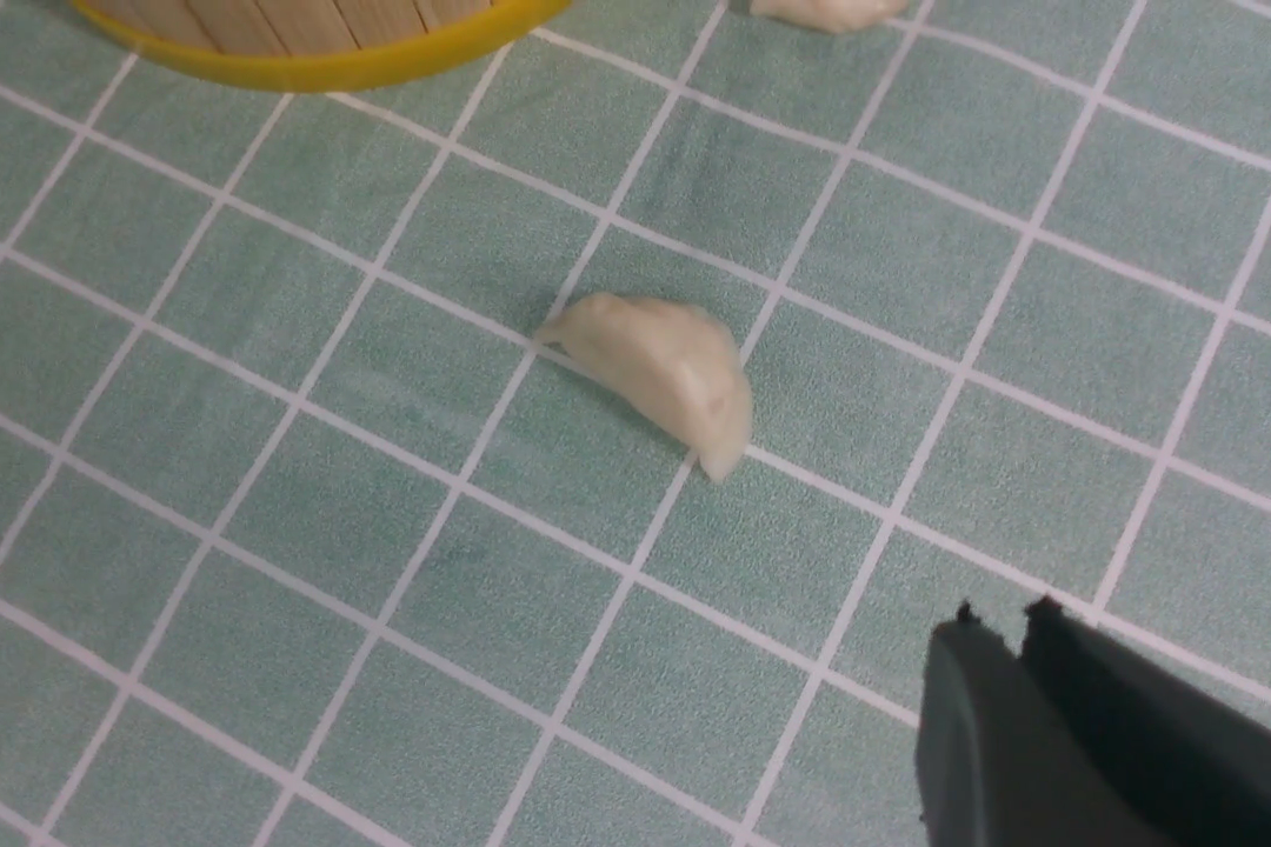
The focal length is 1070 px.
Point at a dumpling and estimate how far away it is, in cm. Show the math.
Pixel: (647, 342)
Opposite edges: (585, 296), (750, 428)
Size in the image = √((750 - 585)² + (428 - 296)²) = 211 px
True size ≈ 5.0 cm
Depth = focal length × true size / size in the image = 1070 × 5.0 / 211 = 25.4 cm
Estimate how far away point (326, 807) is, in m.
0.249
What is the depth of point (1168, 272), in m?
0.259
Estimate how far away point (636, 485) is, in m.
0.259
